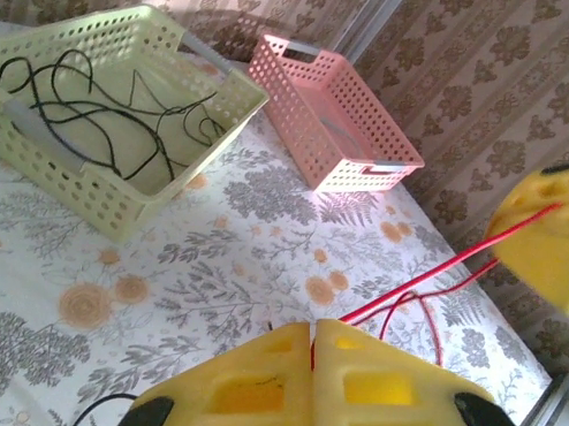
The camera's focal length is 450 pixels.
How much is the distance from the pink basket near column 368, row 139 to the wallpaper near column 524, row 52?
30.1 centimetres
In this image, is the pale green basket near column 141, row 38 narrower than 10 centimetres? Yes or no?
No
